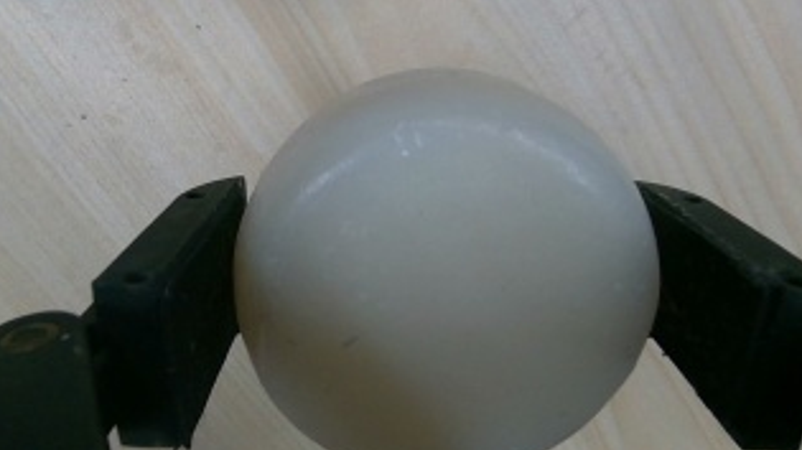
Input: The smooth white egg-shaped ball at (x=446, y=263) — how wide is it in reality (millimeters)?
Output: Approximately 63 mm.
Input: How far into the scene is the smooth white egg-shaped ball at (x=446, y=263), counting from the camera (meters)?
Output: Approximately 0.076 m.
